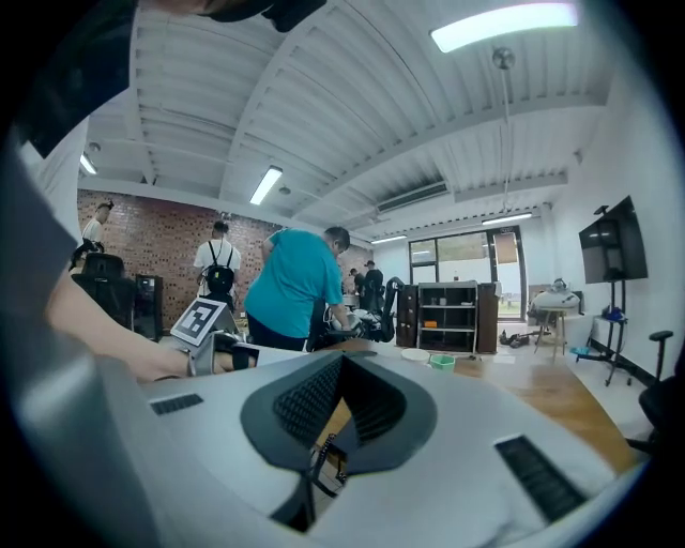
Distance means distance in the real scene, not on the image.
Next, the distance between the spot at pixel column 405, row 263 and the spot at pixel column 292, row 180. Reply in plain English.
The distance is about 4.15m.
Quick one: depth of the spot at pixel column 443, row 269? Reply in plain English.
I'd say 4.58m.
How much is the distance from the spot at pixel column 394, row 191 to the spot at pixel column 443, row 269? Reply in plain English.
Close to 3.05m.
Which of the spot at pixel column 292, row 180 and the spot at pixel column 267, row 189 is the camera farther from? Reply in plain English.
Farther: the spot at pixel column 292, row 180
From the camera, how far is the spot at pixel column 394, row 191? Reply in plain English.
Close to 3.01m.
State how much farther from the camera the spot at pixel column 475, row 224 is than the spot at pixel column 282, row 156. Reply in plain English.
1.54m more distance.
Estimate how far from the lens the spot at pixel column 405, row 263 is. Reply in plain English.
Roughly 5.19m from the viewpoint.
